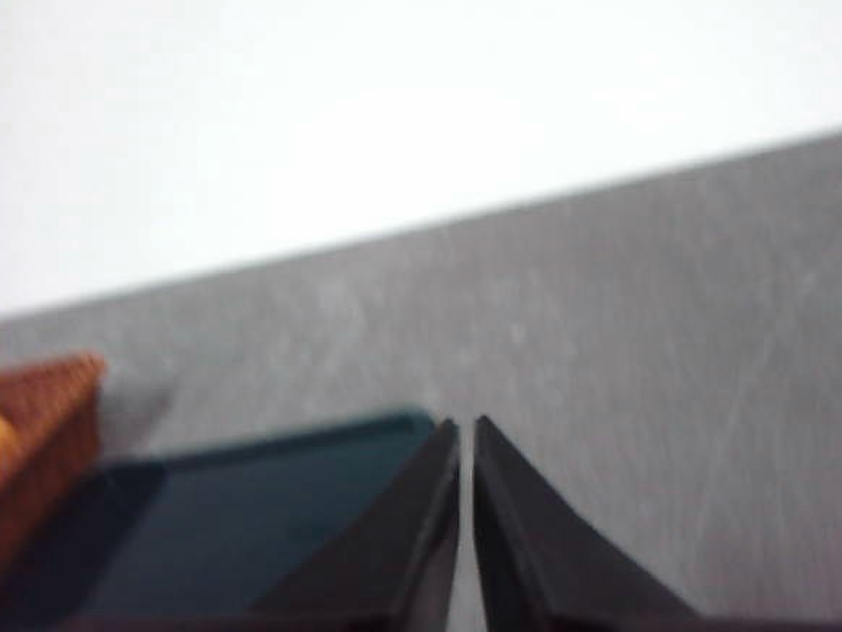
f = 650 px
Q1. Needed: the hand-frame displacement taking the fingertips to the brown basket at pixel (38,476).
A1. In the tool frame, the brown basket is offset from the fingertips by 0.281 meters left, 0.203 meters down and 0.253 meters forward.

